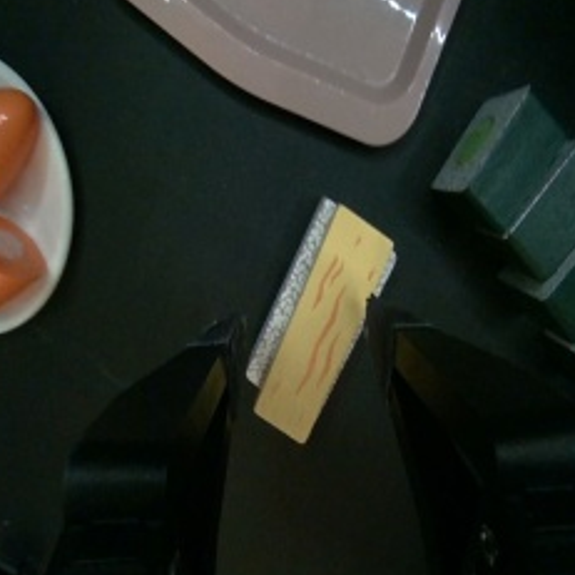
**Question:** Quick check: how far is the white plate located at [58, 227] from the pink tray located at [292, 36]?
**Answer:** About 11.7 cm apart.

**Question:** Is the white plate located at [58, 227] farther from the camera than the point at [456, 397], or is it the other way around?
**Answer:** The white plate located at [58, 227].

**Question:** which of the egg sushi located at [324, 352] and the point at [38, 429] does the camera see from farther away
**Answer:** That would be the point at [38, 429].

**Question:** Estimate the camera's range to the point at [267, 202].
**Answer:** It's roughly 17.4 cm from the lens.

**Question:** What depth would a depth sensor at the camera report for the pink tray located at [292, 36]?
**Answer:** The camera is 16.2 cm from the pink tray located at [292, 36].

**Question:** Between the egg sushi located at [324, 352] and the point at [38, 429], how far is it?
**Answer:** 14.7 cm

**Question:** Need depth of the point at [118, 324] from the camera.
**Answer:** Roughly 18.4 cm from the viewpoint.

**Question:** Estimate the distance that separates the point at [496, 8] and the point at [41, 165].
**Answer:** My estimate is 19.9 cm.

